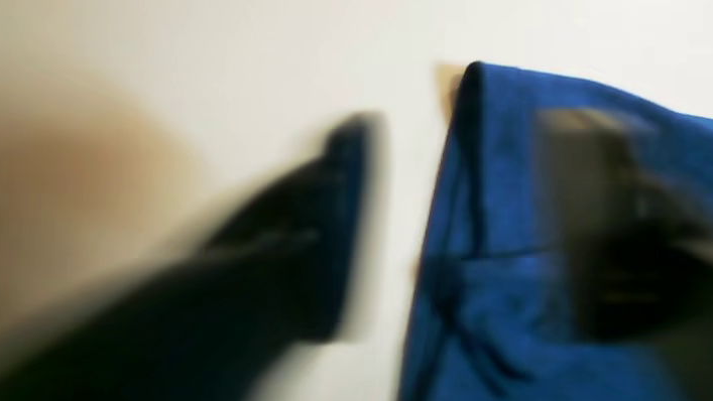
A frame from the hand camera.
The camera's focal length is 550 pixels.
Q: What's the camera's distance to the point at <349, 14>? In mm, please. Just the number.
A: 231
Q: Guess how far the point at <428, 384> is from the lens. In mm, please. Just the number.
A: 204
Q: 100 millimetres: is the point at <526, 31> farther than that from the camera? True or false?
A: True.
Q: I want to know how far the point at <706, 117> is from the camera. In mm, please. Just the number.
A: 222
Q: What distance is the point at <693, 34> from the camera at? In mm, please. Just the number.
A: 238
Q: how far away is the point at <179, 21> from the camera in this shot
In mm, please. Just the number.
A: 228
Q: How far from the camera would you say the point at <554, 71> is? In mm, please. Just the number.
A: 231
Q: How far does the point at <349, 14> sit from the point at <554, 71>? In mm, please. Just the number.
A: 92
